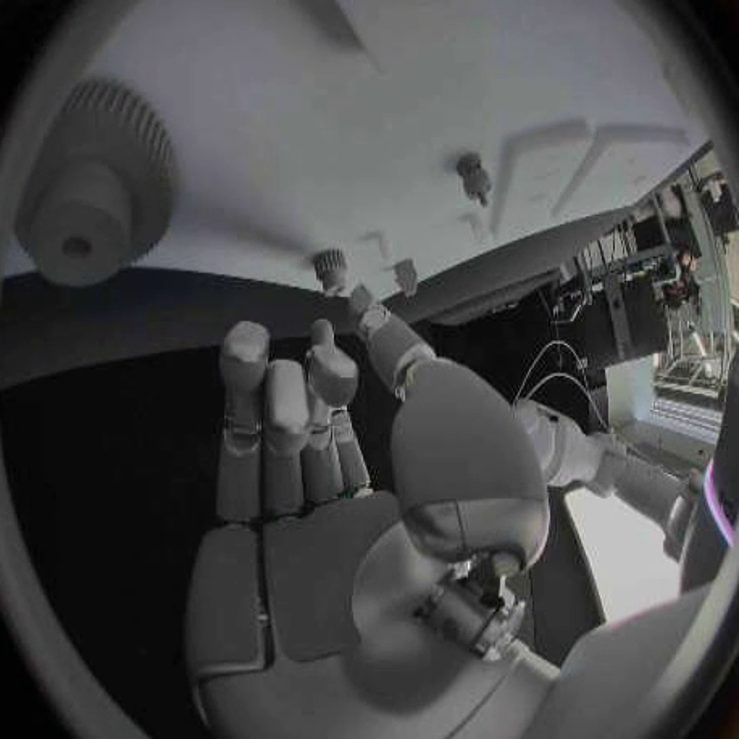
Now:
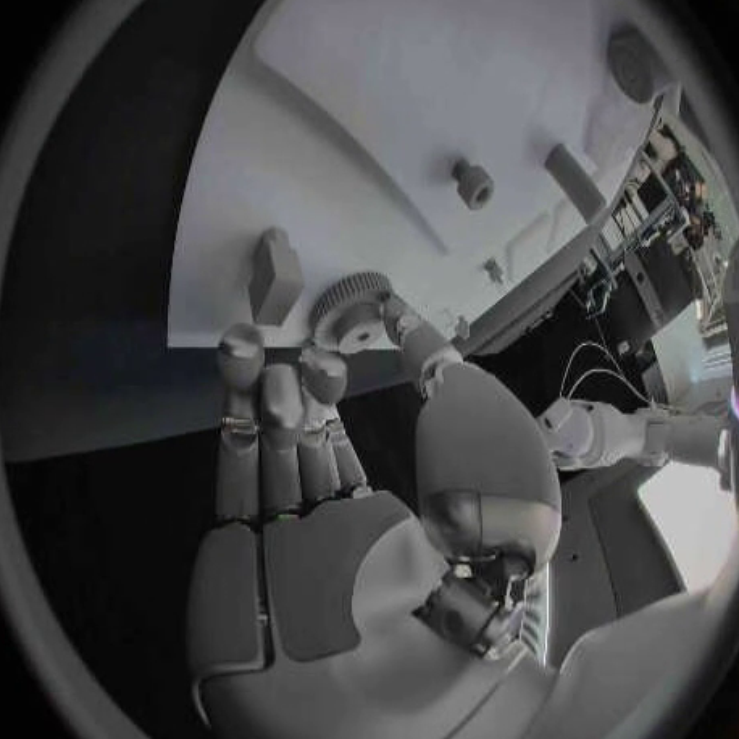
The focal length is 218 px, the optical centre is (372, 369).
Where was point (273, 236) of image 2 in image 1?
moved
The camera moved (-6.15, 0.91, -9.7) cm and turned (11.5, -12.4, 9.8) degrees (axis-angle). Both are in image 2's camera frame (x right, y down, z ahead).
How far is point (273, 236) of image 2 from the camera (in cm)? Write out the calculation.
Same point in image 1: it moved, so can't triangulate
Depth by eye ≈ 7.0 cm
